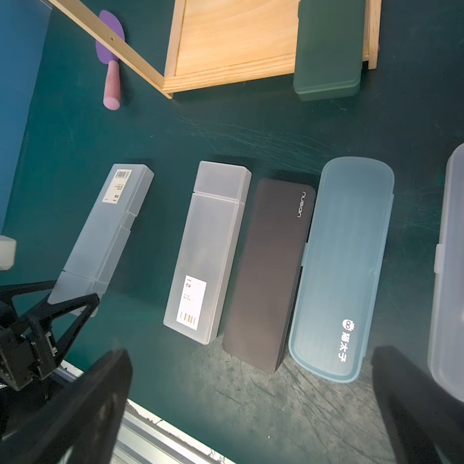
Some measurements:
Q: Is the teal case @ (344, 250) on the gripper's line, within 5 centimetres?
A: no
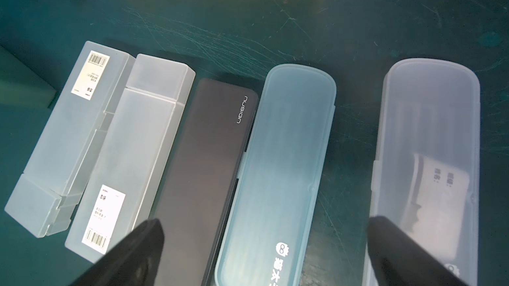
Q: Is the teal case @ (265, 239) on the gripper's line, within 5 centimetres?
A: no
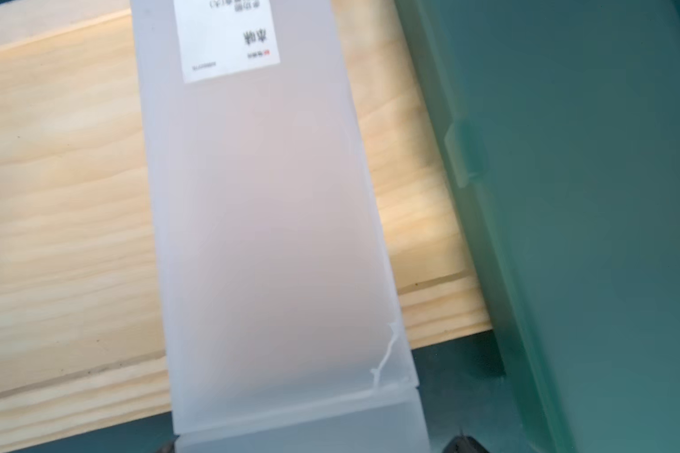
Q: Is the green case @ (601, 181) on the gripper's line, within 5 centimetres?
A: no
